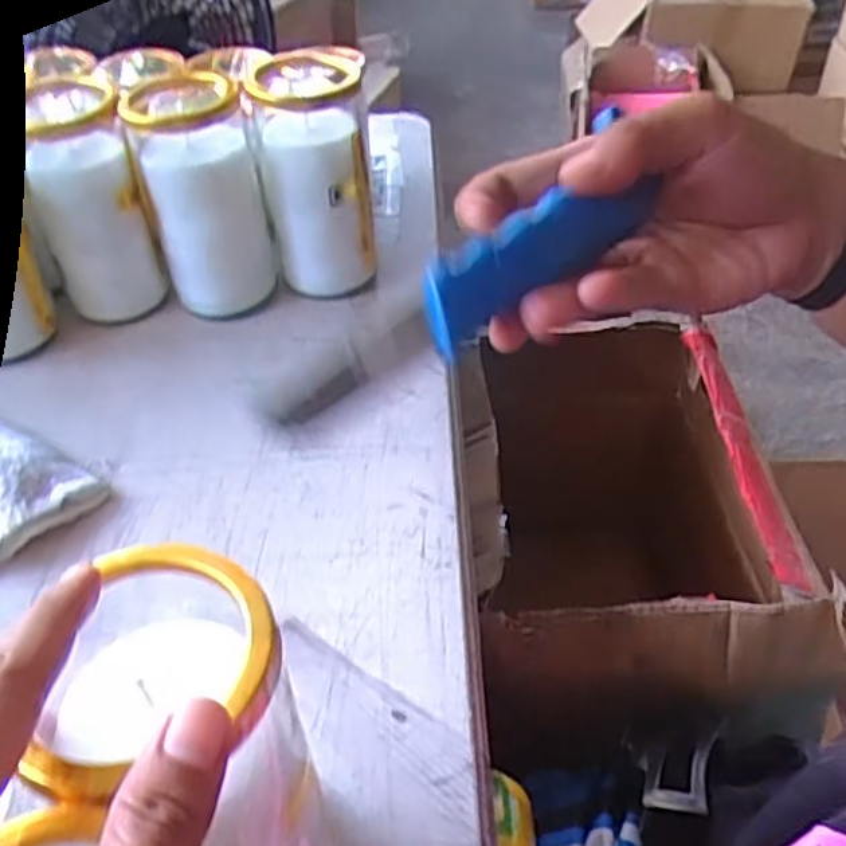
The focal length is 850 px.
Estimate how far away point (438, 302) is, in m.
0.260
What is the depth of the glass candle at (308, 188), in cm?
56.0
